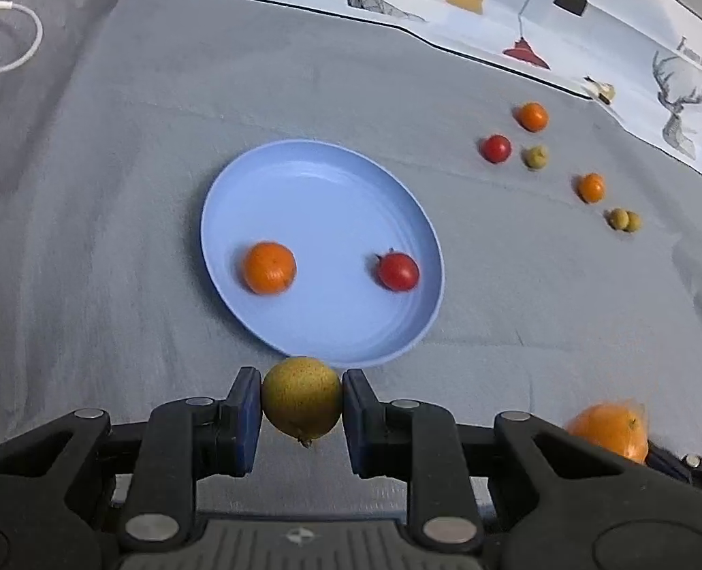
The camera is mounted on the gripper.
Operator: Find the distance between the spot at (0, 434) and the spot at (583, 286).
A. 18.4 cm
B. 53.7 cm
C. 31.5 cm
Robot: B
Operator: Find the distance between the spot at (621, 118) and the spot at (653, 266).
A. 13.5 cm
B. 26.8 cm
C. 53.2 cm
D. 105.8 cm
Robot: B
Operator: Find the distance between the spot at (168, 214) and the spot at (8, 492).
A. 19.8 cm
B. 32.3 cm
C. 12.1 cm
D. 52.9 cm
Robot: B
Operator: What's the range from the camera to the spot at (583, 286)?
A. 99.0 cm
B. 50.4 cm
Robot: B
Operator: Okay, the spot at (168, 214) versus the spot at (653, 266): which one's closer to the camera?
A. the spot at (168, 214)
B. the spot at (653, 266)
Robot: A
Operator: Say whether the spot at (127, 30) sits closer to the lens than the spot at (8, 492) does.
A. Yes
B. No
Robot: B
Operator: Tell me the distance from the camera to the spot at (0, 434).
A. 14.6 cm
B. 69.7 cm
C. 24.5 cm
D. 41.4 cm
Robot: C
